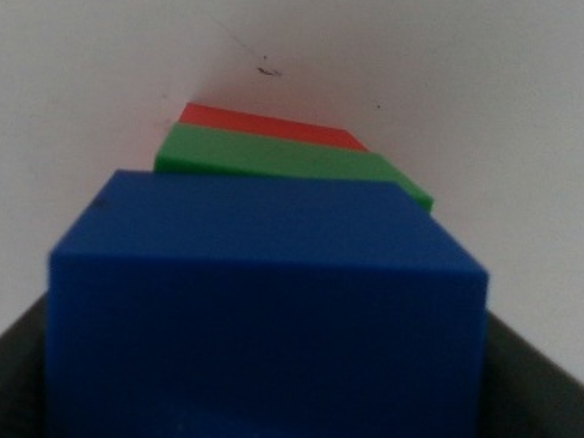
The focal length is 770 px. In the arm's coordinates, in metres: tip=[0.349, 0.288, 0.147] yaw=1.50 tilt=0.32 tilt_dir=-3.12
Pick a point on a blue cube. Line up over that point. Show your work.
Blue cube: at (269, 299)
Spot straight below the gripper: (245, 356)
Gap right in the image: about 0.003 m
Gap up in the image: about 0.016 m
Image right, in the arm's axes = (cos(yaw), sin(yaw)) = (cos(1.50), sin(1.50)) = (0.071, 0.997)
Image up, in the arm's axes = (-sin(yaw), cos(yaw)) = (-0.997, 0.071)
Move = gap right * image right + gap up * image up = 0.003 * (0.071, 0.997) + 0.016 * (-0.997, 0.071) = (-0.016, 0.004) m
Target = tip + move = (0.349, 0.288) + (-0.016, 0.004) = (0.333, 0.292) m
Distance to move = sqrt((-0.016)^2 + 0.004^2) = 0.016 m
Lined up already (within 0.02 m)? 0.016 < 0.02, so yes
